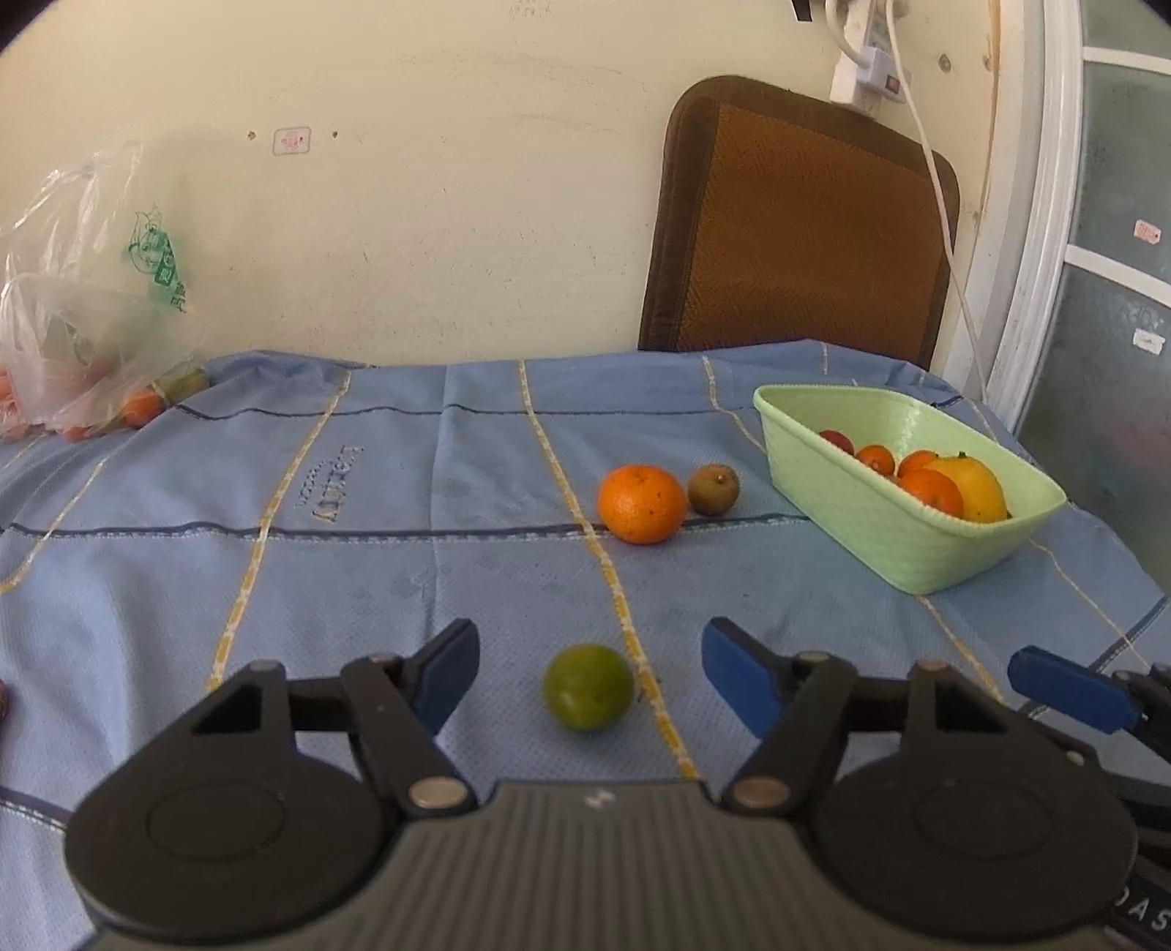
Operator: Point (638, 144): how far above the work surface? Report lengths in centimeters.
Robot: roughly 21.1 centimeters
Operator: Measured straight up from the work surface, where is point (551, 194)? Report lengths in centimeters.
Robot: roughly 15.6 centimeters
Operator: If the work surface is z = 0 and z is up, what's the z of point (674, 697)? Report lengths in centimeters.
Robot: roughly 0.0 centimeters
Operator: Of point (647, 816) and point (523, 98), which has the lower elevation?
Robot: point (647, 816)
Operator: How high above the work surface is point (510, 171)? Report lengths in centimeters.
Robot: roughly 17.4 centimeters
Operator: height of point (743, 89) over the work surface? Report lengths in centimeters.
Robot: roughly 28.0 centimeters
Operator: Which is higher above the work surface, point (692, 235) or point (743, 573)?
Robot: point (692, 235)
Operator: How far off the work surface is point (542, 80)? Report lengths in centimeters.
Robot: roughly 26.0 centimeters
